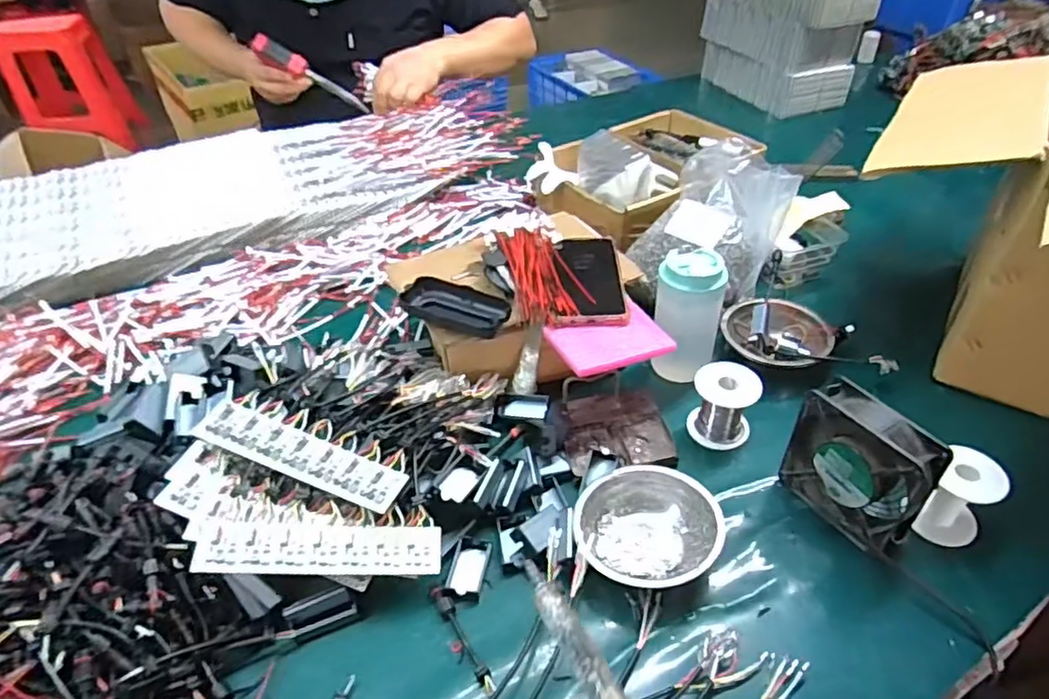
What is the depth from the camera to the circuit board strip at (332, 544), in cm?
49.3
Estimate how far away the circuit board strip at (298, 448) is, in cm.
52.1
